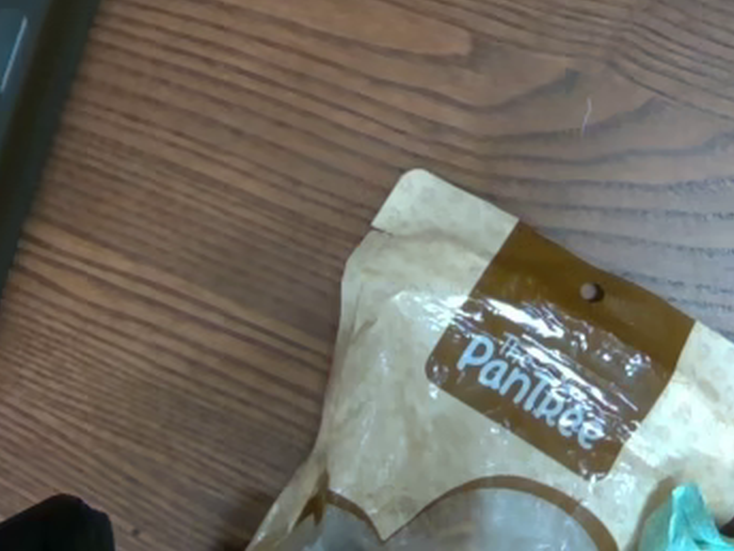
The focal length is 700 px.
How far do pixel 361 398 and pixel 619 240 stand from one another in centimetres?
10.3

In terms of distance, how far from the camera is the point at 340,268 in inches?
10.06

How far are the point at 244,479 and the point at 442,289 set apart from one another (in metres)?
0.107

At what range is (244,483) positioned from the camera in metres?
0.261

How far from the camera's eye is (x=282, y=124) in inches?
10.36

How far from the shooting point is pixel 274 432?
0.259 meters

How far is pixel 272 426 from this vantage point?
0.259 m

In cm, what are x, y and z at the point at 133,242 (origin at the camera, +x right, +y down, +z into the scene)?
(-8.9, -1.2, 27.5)

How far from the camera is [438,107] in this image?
25.0 cm

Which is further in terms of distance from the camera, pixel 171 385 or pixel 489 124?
pixel 171 385

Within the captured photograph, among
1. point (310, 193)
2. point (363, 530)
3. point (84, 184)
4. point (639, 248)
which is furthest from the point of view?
point (84, 184)

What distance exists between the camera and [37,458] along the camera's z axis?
28.1cm

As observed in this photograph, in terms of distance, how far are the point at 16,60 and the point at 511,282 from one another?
17.5 centimetres

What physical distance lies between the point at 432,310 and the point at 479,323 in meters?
0.016

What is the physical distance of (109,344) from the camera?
276 millimetres

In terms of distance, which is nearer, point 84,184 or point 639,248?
point 639,248

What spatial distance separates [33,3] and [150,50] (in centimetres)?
4.9

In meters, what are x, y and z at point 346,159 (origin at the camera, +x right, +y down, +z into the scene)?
(-0.007, -0.042, 0.257)

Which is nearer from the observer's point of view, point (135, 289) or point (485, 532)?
point (485, 532)

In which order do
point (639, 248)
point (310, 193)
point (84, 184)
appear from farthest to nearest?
point (84, 184) > point (310, 193) > point (639, 248)

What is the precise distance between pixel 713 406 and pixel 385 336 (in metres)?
0.109

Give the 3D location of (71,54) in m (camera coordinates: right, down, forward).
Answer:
(-0.111, -0.083, 0.274)

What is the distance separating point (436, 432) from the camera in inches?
8.64
